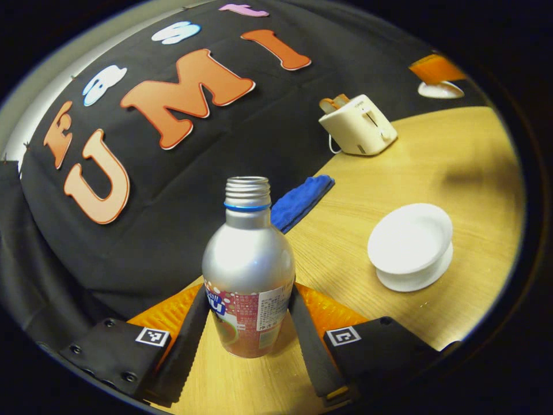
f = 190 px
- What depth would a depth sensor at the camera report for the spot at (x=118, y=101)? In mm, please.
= 336
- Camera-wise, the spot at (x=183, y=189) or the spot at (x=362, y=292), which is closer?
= spot at (x=362, y=292)
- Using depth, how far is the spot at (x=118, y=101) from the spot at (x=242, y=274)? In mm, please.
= 706
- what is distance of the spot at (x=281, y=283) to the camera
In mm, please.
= 96
